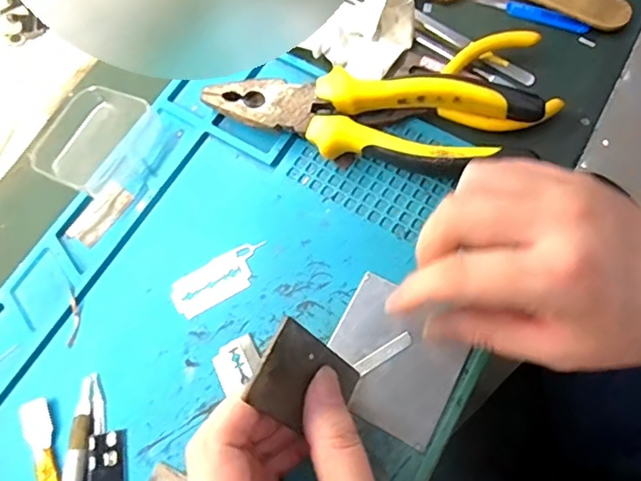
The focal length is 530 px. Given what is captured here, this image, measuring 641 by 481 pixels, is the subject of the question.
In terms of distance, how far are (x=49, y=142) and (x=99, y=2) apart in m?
0.107

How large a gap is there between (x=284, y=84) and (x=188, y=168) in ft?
0.248

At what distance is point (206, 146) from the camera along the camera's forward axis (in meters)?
0.332

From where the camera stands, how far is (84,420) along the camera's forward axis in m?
0.295

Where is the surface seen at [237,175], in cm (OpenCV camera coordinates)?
(-4.6, -3.9, 32.4)

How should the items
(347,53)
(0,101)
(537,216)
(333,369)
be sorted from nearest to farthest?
1. (537,216)
2. (333,369)
3. (347,53)
4. (0,101)

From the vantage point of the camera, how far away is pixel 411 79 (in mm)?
288

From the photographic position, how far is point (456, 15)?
33.4cm

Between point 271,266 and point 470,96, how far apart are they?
0.473 ft

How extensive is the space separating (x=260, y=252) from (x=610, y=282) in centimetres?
18.4

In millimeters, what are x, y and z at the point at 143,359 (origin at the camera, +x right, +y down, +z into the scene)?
(-90, 61, 302)

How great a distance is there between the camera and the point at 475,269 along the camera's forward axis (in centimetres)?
20.9

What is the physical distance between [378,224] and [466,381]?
0.096m

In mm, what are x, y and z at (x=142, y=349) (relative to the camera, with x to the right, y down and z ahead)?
(-91, 56, 303)

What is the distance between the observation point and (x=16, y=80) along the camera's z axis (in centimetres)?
37.9

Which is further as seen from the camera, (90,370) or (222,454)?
(90,370)

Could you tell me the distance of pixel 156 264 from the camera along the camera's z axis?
31.6 centimetres

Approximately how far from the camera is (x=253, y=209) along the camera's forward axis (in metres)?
0.315

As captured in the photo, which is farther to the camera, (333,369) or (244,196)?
(244,196)

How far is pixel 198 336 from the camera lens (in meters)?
0.300

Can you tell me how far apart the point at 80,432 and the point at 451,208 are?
0.214m

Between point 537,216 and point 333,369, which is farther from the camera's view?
point 333,369

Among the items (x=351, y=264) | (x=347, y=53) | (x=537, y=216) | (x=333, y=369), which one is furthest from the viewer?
(x=347, y=53)
